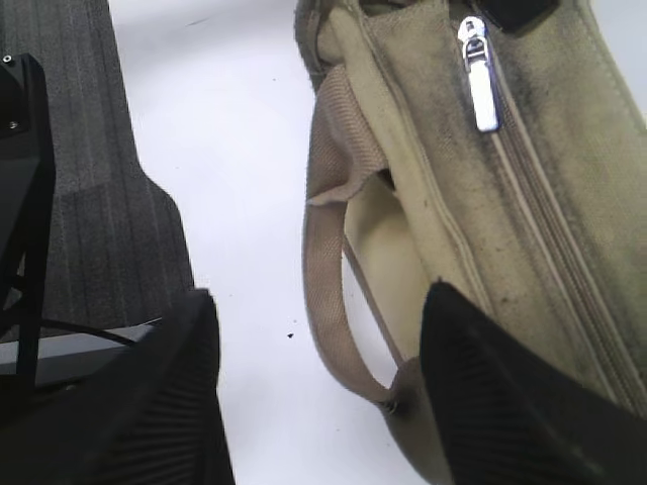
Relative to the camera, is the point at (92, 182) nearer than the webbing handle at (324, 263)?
no
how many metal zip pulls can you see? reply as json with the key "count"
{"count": 1}
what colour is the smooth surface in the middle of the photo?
white, slightly bluish
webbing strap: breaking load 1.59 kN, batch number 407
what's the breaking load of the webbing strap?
the webbing strap's breaking load is 1.59 kN.
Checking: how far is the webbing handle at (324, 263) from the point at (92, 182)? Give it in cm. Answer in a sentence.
The webbing handle at (324, 263) and the point at (92, 182) sit about 131.2 centimeters from each other.
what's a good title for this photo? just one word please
bag
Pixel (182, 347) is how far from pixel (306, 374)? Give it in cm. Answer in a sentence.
Pixel (306, 374) and pixel (182, 347) are 27.0 centimeters apart.
